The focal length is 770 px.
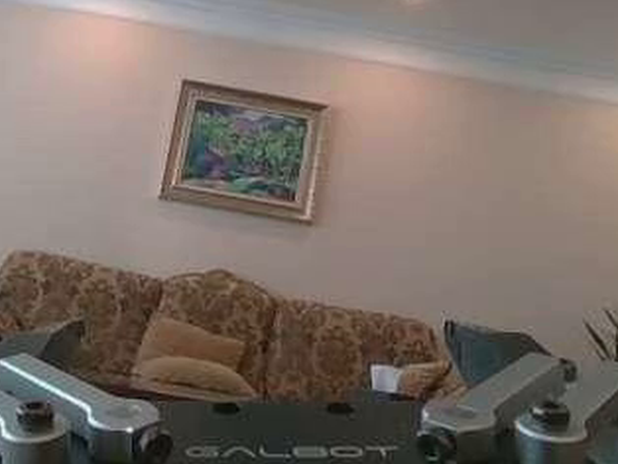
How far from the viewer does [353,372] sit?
11.407ft

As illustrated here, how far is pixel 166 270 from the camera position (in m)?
3.77

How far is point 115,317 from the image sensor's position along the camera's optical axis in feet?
11.14

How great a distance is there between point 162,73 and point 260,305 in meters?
1.34

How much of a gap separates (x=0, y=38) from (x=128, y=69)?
704mm

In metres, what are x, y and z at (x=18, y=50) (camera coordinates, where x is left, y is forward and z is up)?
(1.530, 3.860, 0.959)

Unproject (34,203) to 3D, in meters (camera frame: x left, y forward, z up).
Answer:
(1.371, 3.732, 0.141)

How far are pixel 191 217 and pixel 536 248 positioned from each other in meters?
1.75

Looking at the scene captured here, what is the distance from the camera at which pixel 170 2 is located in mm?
3997

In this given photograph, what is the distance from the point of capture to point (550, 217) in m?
4.12

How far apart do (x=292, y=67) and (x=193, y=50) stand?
53.3cm

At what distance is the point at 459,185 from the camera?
407.8cm

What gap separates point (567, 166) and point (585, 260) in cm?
49.9

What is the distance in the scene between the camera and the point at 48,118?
3.82m

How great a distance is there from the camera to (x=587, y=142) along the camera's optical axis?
13.867 ft

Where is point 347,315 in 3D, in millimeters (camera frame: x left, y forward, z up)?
(-164, 3572, -370)

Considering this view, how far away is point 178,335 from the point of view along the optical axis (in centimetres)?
335.0

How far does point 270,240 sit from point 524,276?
129.0 cm
